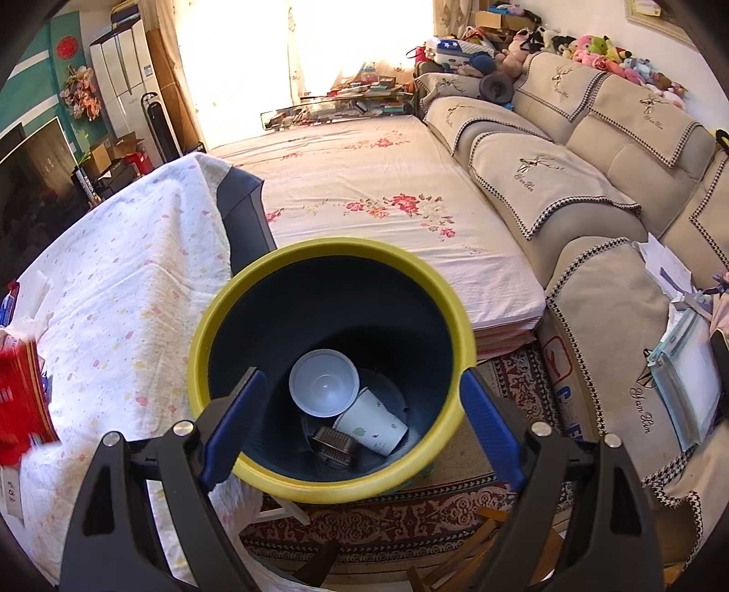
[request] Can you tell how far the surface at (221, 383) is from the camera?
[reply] Approx. 9 inches.
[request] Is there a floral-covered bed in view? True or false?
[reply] True.
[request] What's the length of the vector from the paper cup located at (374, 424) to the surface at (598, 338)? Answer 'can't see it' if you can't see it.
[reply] Approx. 22 inches.
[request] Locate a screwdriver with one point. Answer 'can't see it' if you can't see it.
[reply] can't see it
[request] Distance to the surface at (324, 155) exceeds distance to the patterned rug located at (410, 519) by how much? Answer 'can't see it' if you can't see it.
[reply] Approx. 35 inches.
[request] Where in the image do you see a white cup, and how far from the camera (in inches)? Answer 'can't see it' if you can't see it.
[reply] (325, 383), 15 inches
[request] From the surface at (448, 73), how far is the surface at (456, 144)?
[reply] Approx. 31 inches.
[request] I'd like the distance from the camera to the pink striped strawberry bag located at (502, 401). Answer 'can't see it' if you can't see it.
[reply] can't see it
